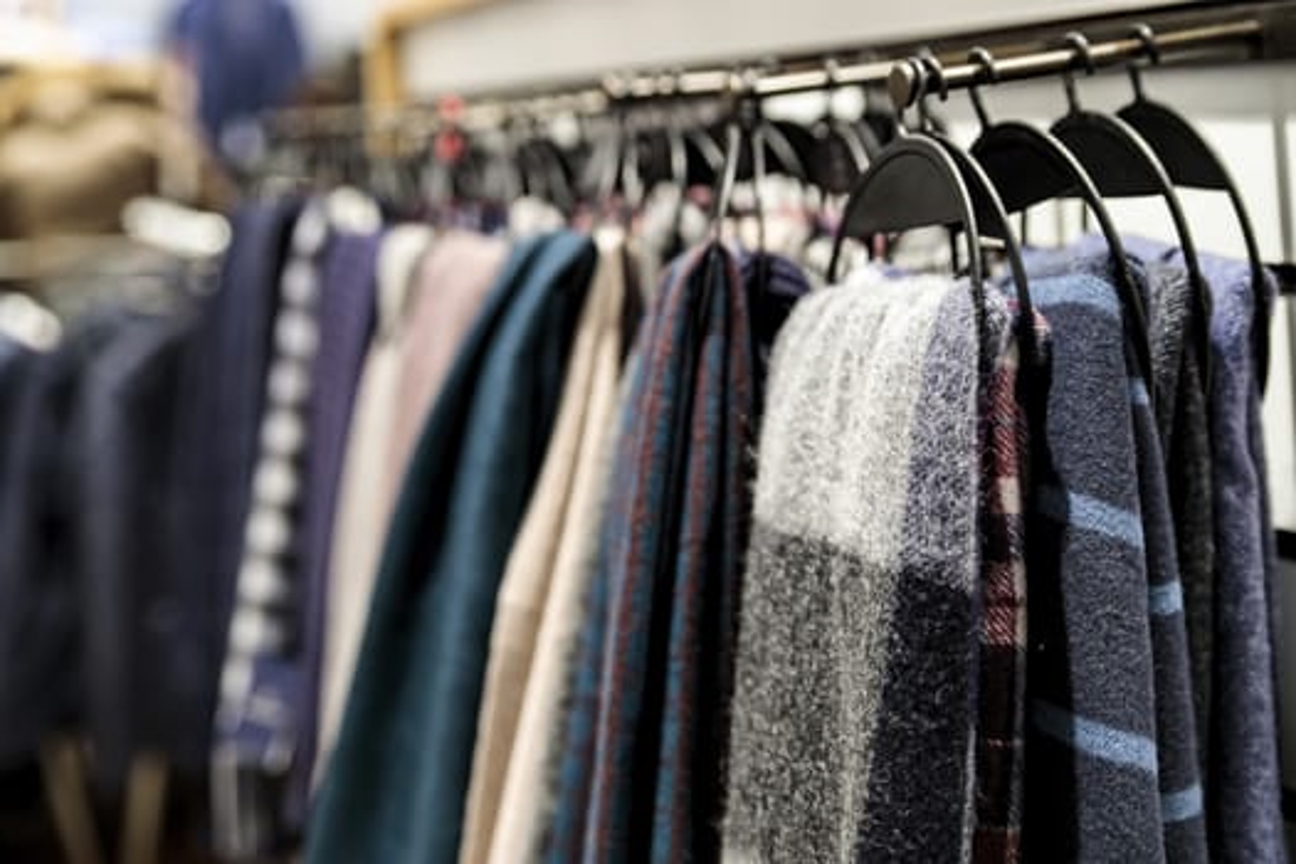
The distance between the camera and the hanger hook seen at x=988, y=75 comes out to 114.7 centimeters.
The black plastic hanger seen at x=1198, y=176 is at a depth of 120.3 centimeters.
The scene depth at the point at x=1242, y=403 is 113.1 centimeters.
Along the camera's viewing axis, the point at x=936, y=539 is 100.5 centimeters out.
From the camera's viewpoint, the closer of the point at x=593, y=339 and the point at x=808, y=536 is the point at x=808, y=536.
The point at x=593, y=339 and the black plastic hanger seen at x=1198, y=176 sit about 42.5 centimeters from each other.
